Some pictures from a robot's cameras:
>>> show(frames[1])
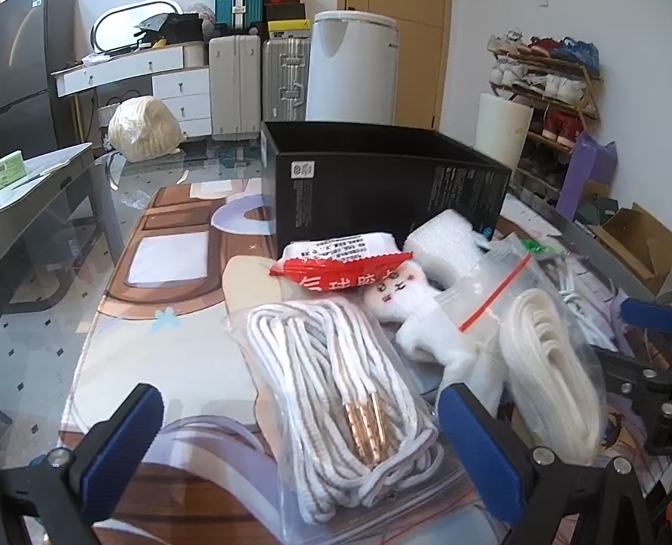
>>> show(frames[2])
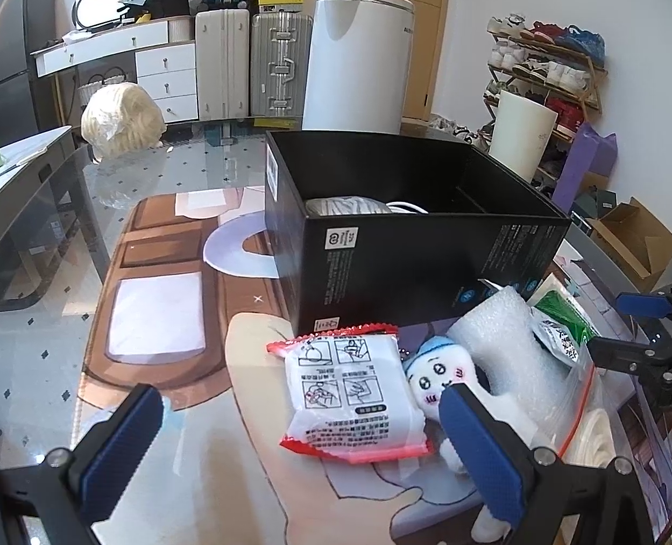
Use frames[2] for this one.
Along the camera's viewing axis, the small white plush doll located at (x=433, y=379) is 0.132 meters out.
